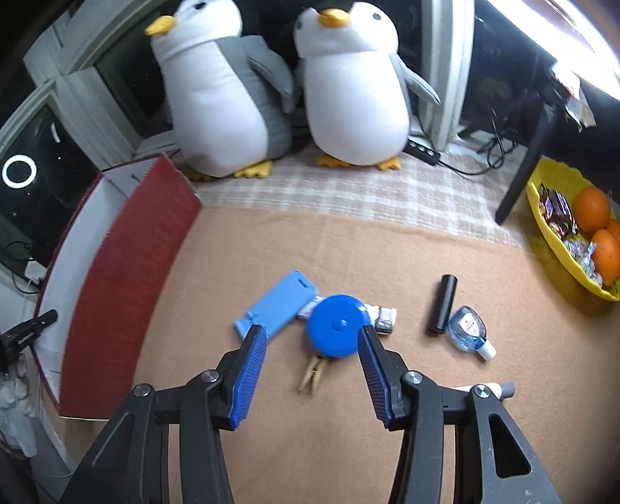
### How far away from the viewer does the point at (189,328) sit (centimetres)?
22.4 centimetres or so.

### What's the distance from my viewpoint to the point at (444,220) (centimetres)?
Looks like 23.0 centimetres.

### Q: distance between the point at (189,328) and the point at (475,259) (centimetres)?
Looks like 30.7 centimetres.

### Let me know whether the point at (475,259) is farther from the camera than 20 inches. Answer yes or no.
No.

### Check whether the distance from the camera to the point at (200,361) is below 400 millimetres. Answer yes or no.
Yes.

